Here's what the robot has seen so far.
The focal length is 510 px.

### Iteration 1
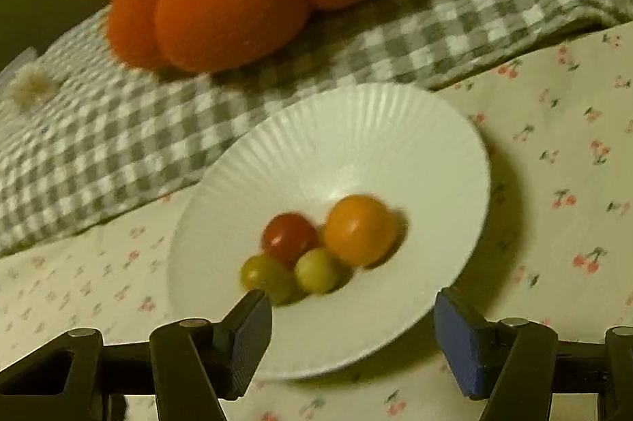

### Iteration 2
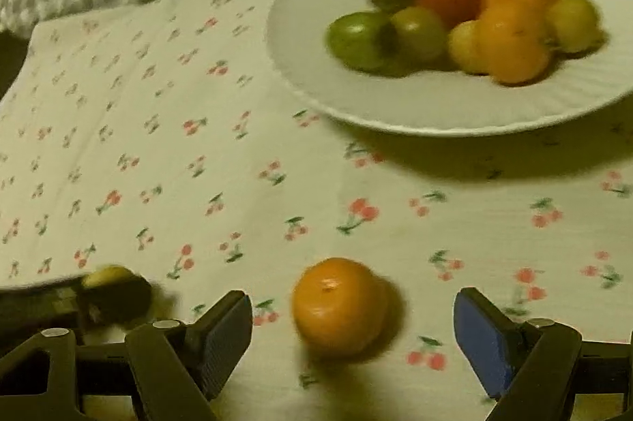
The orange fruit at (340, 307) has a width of 3.3 cm.
